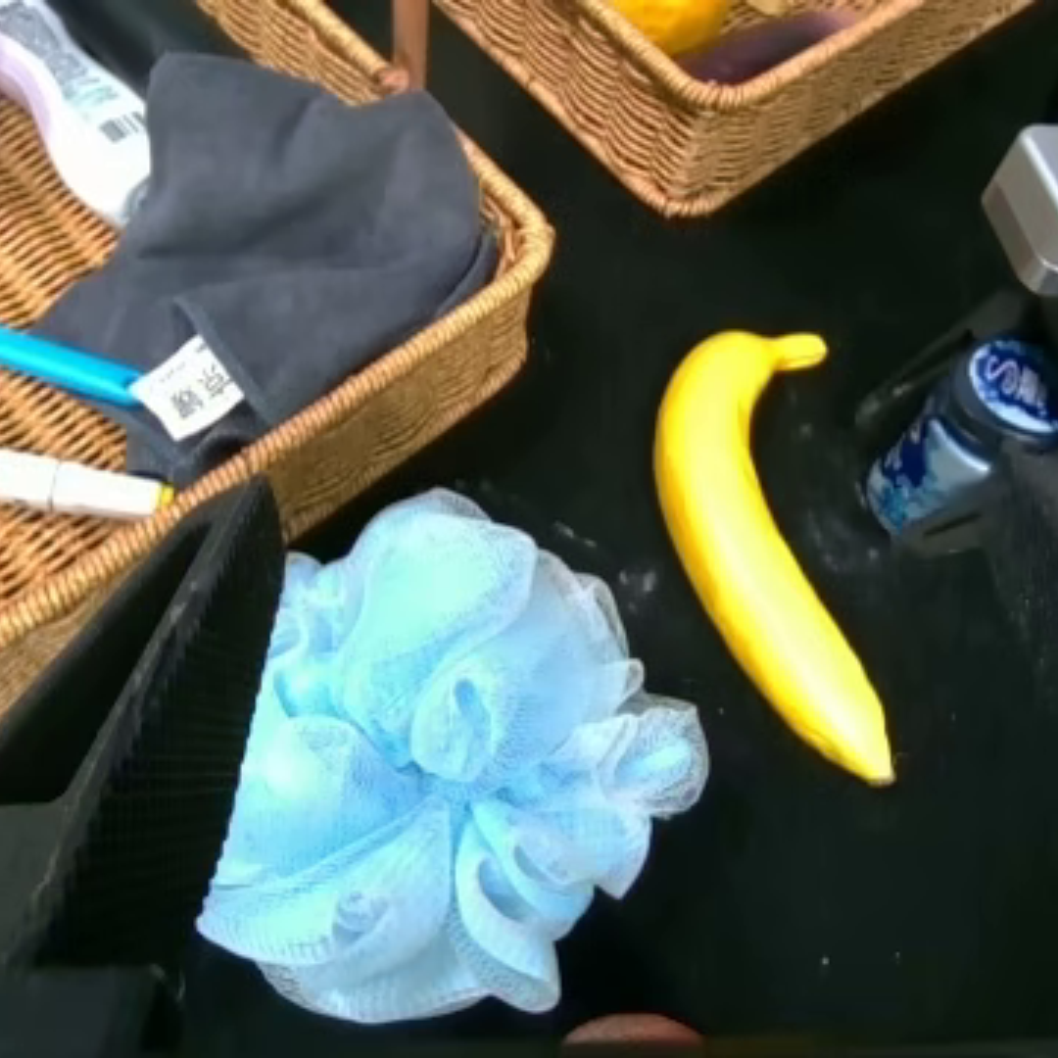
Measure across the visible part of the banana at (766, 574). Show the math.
Physical span ≈ 15.5 cm
Endpoints: (727, 333), (792, 727)
Apparent span = √((792 − 727)² + (727 − 333)²) = 399 px
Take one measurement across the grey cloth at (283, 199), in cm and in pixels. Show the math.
Physical span ≈ 16.1 cm
Endpoints: (68, 343), (432, 100)
Apparent span = √((432 − 68)² + (343 − 100)²) = 438 px
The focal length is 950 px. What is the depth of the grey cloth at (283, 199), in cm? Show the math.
Distance from the camera = focal length × physical span ÷ apparent span = 950 × 16.1 ÷ 438 = 34.9 cm
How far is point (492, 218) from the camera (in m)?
0.343
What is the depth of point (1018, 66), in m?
0.516
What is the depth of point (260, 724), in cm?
22.3
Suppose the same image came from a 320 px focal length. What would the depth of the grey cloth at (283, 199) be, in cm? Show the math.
Distance from the camera = focal length × physical span ÷ apparent span = 320 × 16.1 ÷ 438 = 11.8 cm
